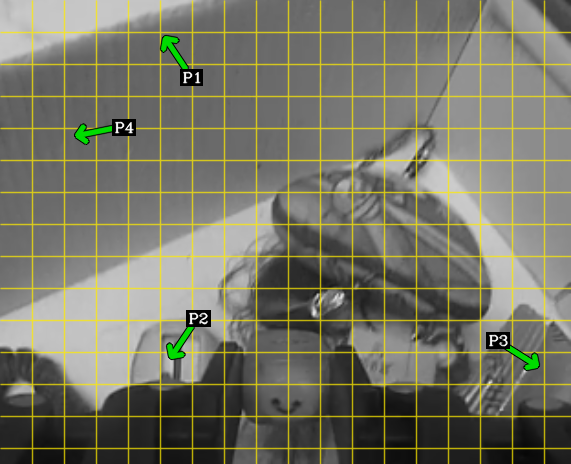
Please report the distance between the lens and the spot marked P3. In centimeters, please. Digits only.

17.9

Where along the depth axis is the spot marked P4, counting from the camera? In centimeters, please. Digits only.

17.1

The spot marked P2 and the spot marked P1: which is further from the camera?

spot marked P2

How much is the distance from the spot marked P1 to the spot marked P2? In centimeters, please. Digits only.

10.0

